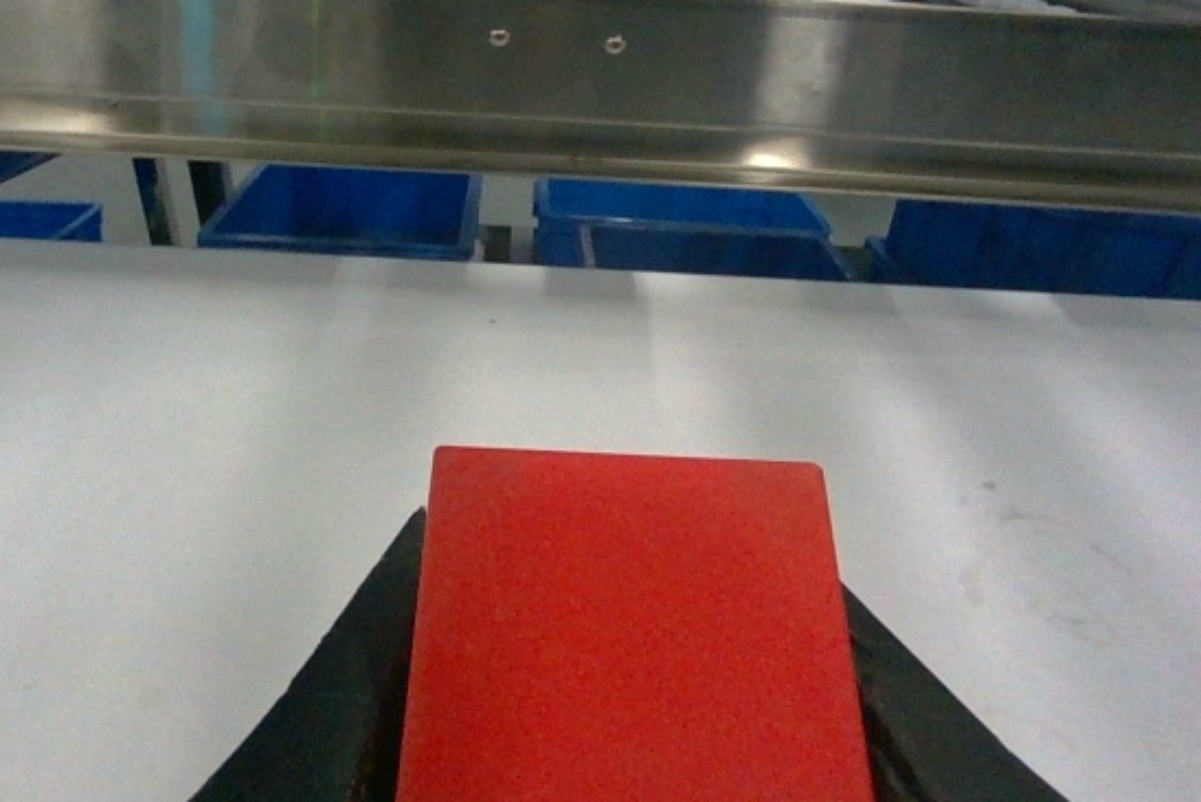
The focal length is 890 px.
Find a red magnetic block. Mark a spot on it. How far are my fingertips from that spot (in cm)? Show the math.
Where the fingertips would meet: pixel (593, 545), depth ≈ 10.1 cm
Red magnetic block: pixel (633, 669), depth ≈ 6.9 cm
Ahead = object depth - fingertip depth = 6.9 - 10.1 = -3.2 cm
Right of the fingertips ≈ 0.0 cm
Down from the fingertips ≈ 0.2 cm
Straight-line distance = √(ahead² + right² + down²) = √((-3.2)² + 0.0² + 0.2²) = 3.2 cm
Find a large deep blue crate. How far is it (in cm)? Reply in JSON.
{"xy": [1076, 240], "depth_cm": 82.6}
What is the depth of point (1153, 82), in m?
0.445
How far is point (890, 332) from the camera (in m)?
0.524
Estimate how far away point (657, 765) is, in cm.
6.6
